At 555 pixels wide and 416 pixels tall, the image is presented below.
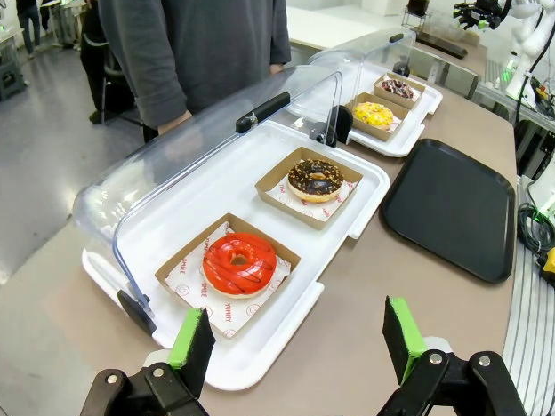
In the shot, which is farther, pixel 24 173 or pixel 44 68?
pixel 44 68

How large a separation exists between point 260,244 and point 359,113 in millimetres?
437

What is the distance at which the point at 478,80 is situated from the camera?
1505mm

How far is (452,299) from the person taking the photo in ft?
1.384

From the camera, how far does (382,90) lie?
31.78 inches

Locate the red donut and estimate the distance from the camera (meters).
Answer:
[239, 261], 0.411 meters

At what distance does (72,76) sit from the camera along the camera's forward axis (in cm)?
281.0

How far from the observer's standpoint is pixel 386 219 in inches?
20.10

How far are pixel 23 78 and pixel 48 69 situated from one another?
353 millimetres

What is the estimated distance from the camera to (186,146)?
32.1cm

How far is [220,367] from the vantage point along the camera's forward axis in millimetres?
333

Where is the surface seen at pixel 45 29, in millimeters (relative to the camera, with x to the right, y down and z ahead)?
(-3529, -2737, 3436)

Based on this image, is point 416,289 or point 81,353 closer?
point 81,353

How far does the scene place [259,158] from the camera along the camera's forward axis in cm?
59.6

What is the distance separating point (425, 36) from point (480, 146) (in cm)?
143.4

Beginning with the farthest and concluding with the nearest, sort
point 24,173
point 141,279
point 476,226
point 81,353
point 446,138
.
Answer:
point 24,173
point 446,138
point 476,226
point 141,279
point 81,353

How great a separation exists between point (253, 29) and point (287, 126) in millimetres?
232

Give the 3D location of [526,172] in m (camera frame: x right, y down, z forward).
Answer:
(1.710, -0.256, 1.733)
